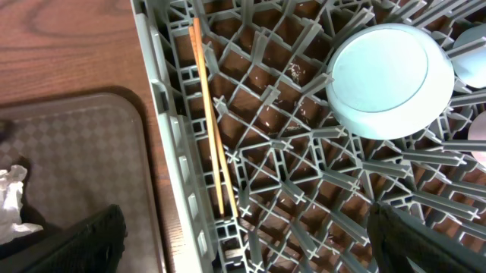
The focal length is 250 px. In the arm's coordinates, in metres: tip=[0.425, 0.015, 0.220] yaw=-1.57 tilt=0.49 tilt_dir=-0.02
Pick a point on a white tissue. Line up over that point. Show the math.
White tissue: pixel (14, 230)
Spot straight below the gripper: (239, 173)
Error right in the picture ≈ -0.276 m
Error up in the picture ≈ -0.072 m
Picture right, in the arm's axes = (cos(yaw), sin(yaw)) = (cos(-1.57), sin(-1.57)) = (0.001, -1.000)
Picture up, in the arm's axes = (-sin(yaw), cos(yaw)) = (1.000, 0.001)
Move = error right × picture right + error up × picture up = -0.276 × (0.001, -1.000) + (-0.072) × (1.000, 0.001) = (-0.072, 0.276) m
Target = tip + move = (0.425, 0.015) + (-0.072, 0.276) = (0.353, 0.291) m
Distance to move = √((-0.072)² + 0.276²) = 0.285 m
Lined up before moving (within 0.02 m)? 0.285 ≥ 0.02, so no
